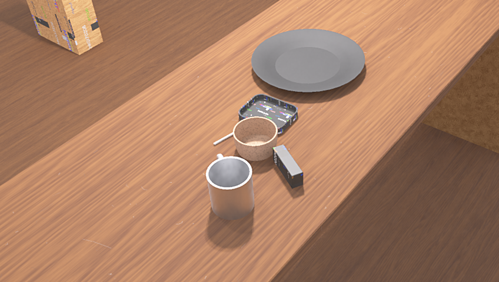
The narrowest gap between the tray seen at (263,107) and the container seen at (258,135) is 0.9 cm.
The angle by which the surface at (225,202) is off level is 90 deg.
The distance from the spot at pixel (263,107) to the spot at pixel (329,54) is 24.7 cm.
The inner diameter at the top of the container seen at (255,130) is 8.1 cm.
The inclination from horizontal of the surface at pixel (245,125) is 87 deg.
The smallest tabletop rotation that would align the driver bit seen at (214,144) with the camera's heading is 55 deg.
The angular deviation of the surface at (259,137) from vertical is 90 deg.
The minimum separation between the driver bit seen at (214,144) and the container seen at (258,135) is 2.1 cm.
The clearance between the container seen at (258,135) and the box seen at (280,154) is 0.7 cm.
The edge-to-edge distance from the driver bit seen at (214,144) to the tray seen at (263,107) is 3.2 cm.
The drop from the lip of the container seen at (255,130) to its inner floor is 4.0 cm.
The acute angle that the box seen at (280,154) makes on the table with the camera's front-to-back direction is 19 deg.
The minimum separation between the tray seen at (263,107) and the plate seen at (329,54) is 2.8 cm.
